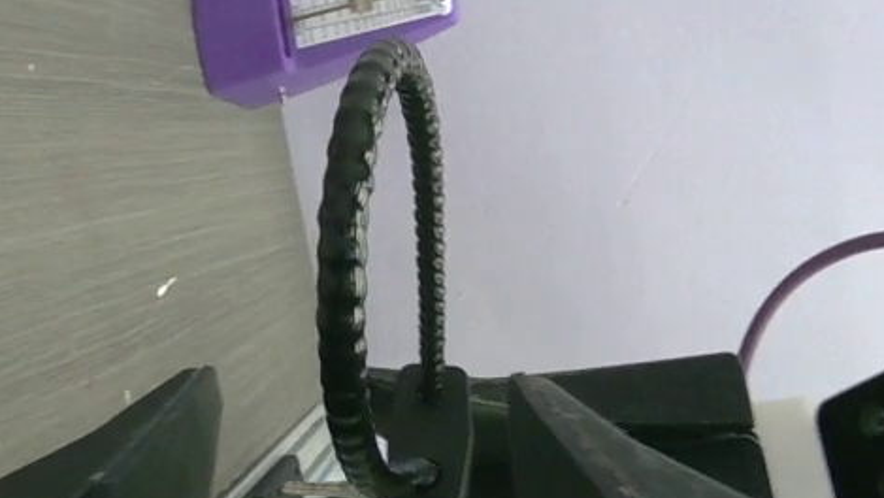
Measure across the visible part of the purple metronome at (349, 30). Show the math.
Real size ≈ 20.4 cm
Edge pixels: (199, 45), (456, 20)
Size in pixels = √((456 − 199)² + (45 − 20)²) = 258 px
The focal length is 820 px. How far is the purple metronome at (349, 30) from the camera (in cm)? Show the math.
Distance = focal length × real size ÷ size in pixels = 820 × 20.4 ÷ 258 = 64.8 cm
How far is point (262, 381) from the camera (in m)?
0.67
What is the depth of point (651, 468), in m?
0.10
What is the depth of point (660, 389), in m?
0.23
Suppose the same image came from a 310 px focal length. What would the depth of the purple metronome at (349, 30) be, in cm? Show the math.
Distance = focal length × real size ÷ size in pixels = 310 × 20.4 ÷ 258 = 24.5 cm
